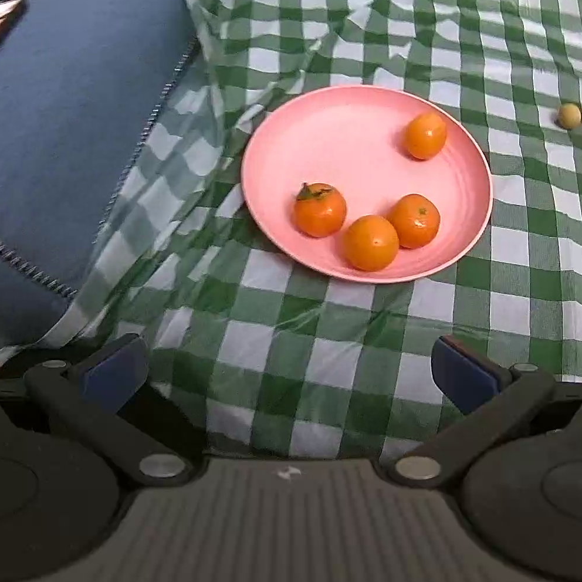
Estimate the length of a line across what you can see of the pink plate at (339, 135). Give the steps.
Physical size ≈ 19.7 cm
Edges: (247, 144), (487, 224)
Size in the image = √((487 − 247)² + (224 − 144)²) = 253 px
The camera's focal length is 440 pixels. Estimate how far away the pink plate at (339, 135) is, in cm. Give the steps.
Distance = focal length × physical size / size in the image = 440 × 19.7 / 253 = 34.3 cm
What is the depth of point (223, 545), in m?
0.043
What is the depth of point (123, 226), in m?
0.290
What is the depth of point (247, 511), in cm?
5.0
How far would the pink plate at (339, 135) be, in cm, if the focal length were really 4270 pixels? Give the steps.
Distance = focal length × physical size / size in the image = 4270 × 19.7 / 253 = 332.5 cm
